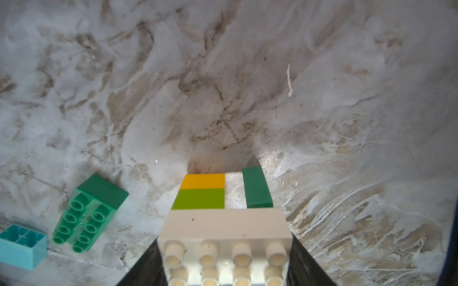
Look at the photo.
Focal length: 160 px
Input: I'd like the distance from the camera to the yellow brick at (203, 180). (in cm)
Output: 11.6
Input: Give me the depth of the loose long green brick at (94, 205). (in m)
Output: 0.122
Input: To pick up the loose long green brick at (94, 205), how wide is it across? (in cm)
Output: 3.3
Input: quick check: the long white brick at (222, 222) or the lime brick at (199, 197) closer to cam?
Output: long white brick
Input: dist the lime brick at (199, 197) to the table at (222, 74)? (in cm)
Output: 7.4
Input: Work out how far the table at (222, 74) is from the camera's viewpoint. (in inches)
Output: 4.0
